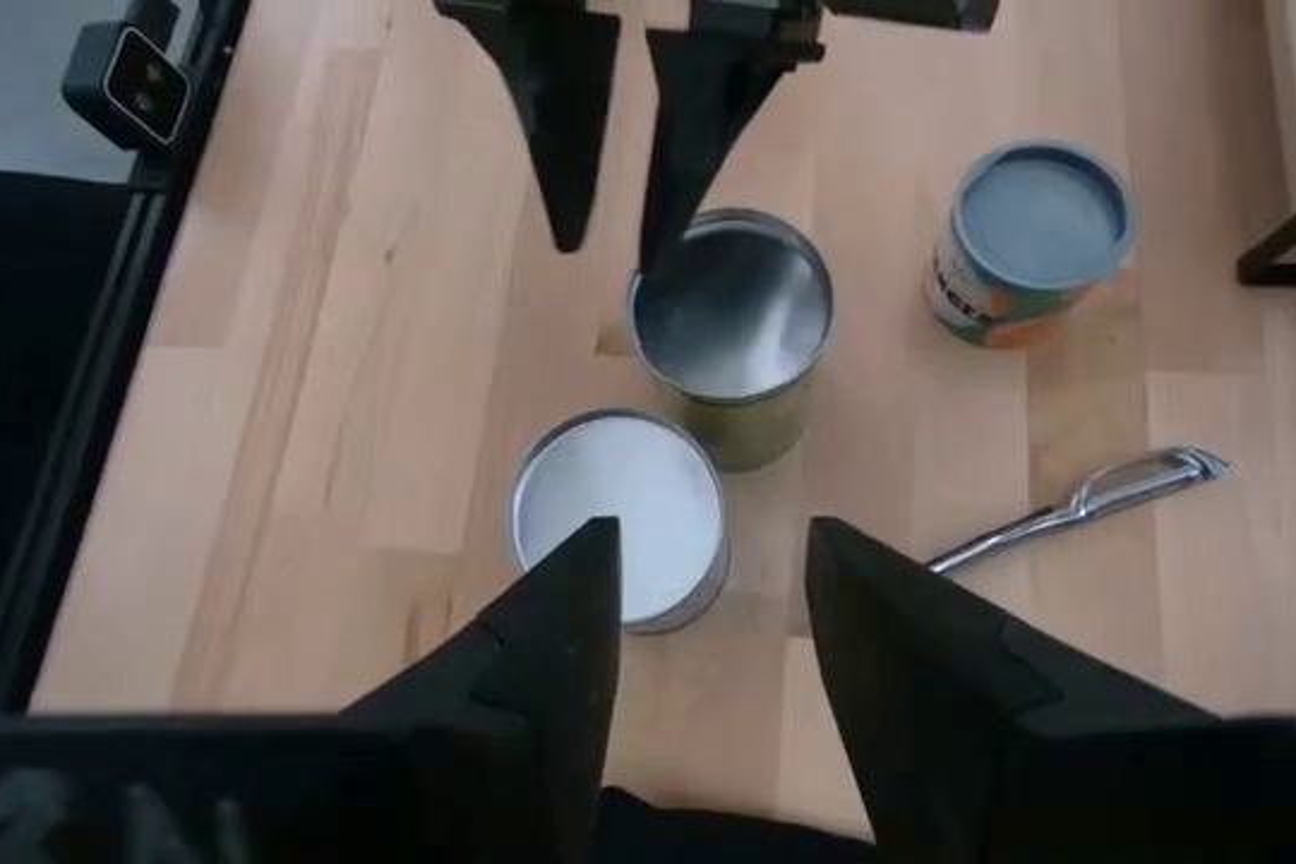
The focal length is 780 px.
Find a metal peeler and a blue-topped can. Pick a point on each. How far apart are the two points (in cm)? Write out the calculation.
Metal peeler: pixel (1138, 481), depth: about 30.9 cm
Blue-topped can: pixel (1038, 241), depth: about 29.6 cm
Gap across the image: about 10.4 cm
Depth gap = 30.9 - 29.6 = 1.3 cm
Distance = sqrt(gap across the image^2 + depth gap^2) = sqrt(10.4^2 + 1.3^2) = 10.5 cm
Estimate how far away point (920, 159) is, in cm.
36.8
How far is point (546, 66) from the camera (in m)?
0.223
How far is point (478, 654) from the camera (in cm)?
6.6
